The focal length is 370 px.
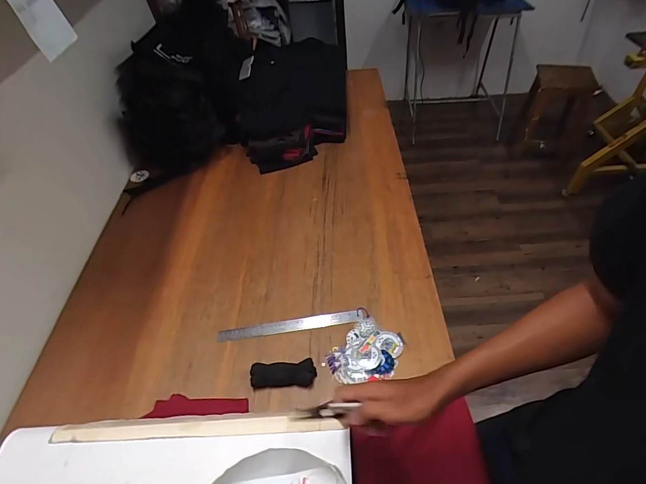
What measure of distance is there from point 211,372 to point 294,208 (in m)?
0.498

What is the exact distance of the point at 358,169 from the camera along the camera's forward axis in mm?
1201

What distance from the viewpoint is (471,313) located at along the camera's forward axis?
5.512ft

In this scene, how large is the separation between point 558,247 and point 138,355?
2.009 meters

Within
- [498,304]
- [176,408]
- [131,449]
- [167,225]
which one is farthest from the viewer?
[498,304]

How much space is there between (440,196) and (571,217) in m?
0.793

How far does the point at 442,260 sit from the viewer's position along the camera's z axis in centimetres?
186.9

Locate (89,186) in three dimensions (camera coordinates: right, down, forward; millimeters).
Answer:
(-632, -153, 1059)

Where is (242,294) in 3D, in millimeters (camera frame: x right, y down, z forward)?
(-193, 129, 914)

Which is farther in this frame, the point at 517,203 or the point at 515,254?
the point at 517,203

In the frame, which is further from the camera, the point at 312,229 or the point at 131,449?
the point at 312,229

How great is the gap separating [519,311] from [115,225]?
5.573 ft

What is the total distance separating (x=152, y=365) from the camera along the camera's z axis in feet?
2.656

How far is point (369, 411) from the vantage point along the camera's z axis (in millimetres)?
428

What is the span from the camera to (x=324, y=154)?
4.044 ft

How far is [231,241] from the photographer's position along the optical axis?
101.6 cm

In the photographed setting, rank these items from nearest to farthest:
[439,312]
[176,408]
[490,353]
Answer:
[490,353], [176,408], [439,312]

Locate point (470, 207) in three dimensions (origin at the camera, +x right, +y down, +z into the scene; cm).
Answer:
(90.8, -21.5, 217.2)

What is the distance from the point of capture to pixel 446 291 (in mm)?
1749

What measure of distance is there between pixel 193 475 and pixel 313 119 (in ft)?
3.403

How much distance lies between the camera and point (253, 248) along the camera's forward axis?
992 millimetres

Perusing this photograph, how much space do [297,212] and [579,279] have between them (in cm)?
157.4

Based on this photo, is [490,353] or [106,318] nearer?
[490,353]
